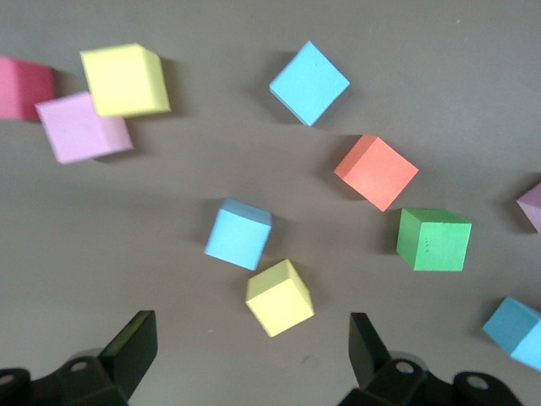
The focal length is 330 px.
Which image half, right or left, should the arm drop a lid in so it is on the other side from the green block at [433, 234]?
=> left
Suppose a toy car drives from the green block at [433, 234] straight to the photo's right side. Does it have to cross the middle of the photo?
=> no
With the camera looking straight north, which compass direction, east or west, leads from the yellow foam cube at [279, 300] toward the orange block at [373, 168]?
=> east
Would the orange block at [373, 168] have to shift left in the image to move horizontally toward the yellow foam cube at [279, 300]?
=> yes
